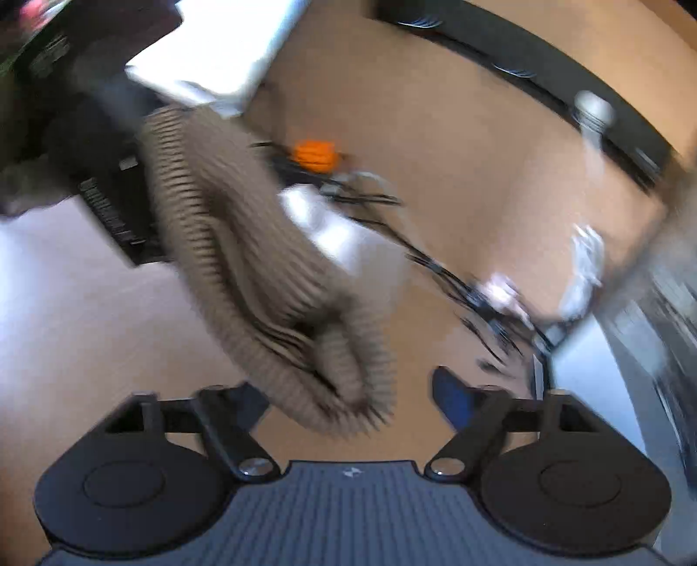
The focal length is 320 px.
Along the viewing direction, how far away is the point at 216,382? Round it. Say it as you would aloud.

nineteen centimetres

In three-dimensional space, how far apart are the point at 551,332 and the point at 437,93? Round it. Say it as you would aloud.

thirty-seven centimetres

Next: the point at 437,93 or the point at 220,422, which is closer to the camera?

the point at 220,422

